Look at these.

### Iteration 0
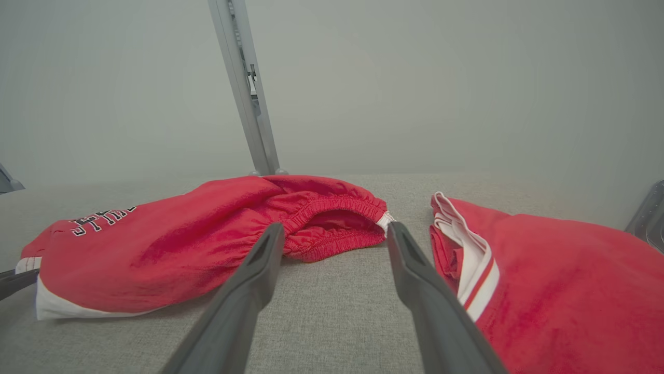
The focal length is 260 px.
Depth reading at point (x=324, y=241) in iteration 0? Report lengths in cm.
approximately 23.8 centimeters

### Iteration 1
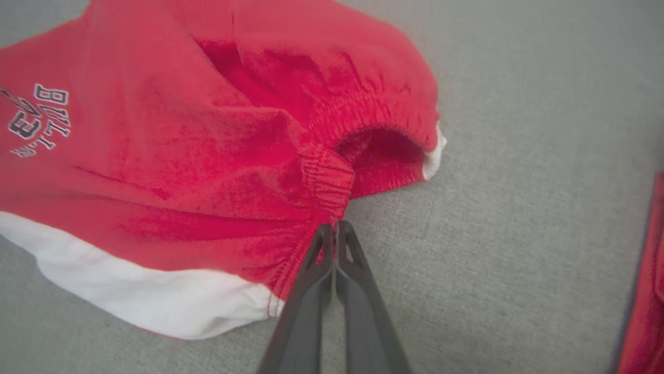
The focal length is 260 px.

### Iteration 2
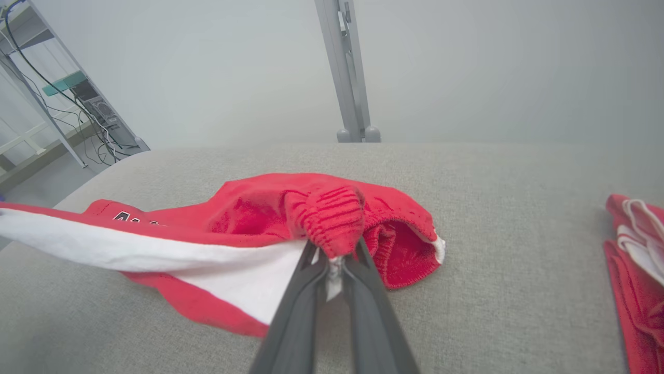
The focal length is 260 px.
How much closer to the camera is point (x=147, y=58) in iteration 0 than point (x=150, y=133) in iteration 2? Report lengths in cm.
44.1 centimeters

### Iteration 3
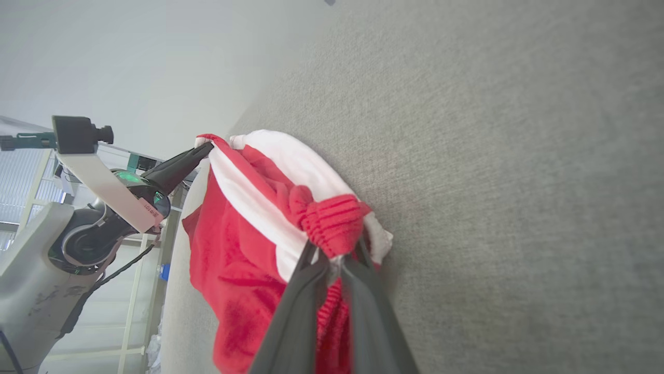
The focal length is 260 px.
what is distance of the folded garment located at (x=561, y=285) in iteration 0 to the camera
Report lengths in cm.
approximately 17.2 centimeters
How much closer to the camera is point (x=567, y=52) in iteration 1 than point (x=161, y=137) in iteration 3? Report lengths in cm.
73.8 centimeters
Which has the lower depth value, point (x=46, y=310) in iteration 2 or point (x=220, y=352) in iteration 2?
point (x=220, y=352) in iteration 2
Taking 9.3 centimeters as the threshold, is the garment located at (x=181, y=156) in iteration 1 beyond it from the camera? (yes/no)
yes
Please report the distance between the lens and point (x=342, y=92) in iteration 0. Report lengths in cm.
approximately 58.0 centimeters
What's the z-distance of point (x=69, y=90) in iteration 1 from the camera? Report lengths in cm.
approximately 15.1 centimeters
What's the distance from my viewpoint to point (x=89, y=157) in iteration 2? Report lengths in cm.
approximately 154.7 centimeters
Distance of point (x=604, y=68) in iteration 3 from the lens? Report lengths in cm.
approximately 8.2 centimeters
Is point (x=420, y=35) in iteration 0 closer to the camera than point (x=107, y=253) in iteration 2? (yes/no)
no
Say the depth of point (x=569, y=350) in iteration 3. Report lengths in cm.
approximately 7.3 centimeters
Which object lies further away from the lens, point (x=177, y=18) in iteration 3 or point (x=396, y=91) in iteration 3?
point (x=177, y=18) in iteration 3
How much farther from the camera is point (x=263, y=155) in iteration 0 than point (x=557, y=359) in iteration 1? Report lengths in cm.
59.1 centimeters
